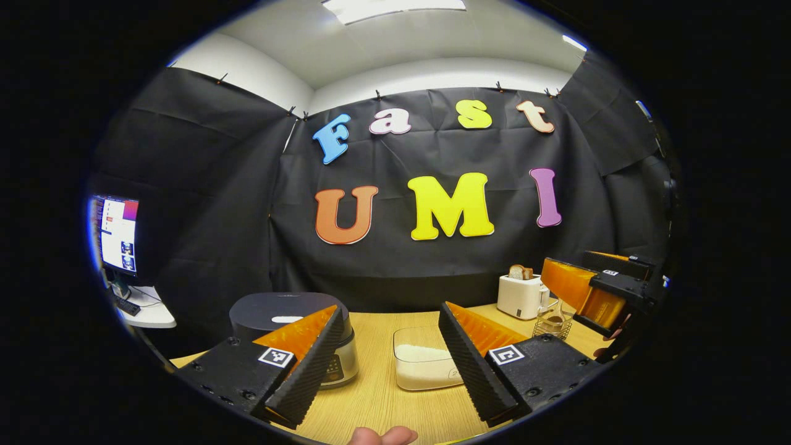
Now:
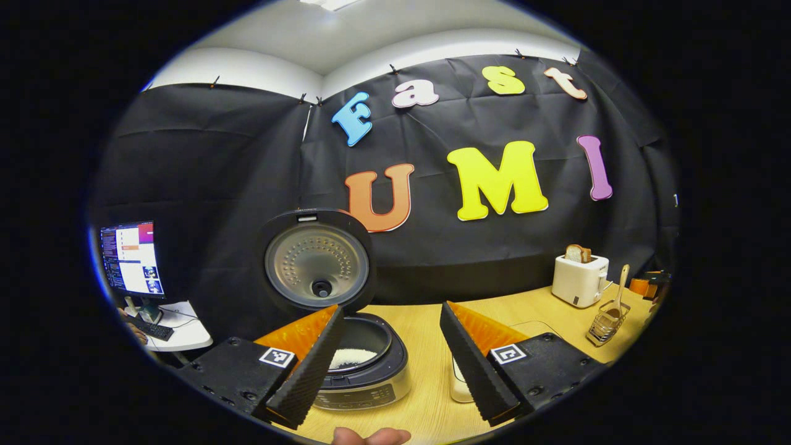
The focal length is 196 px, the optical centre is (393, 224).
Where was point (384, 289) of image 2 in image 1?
[339, 296]
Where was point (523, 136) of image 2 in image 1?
[479, 168]
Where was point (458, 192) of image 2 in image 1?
[413, 215]
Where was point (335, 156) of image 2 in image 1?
[310, 171]
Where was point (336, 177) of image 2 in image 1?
[308, 191]
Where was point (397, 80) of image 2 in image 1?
[379, 106]
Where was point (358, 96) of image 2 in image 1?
[341, 117]
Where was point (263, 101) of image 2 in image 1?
[257, 107]
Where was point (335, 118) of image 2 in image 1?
[316, 136]
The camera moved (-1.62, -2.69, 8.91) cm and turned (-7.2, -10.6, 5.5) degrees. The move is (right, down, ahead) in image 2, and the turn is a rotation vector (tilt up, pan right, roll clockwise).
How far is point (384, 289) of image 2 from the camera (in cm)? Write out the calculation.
Same point in image 1: (339, 296)
Lens distortion: too large to triangulate
Depth ≈ 76.0 cm
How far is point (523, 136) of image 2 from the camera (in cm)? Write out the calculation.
Same point in image 1: (479, 168)
Lens distortion: too large to triangulate
Depth ≈ 52.2 cm
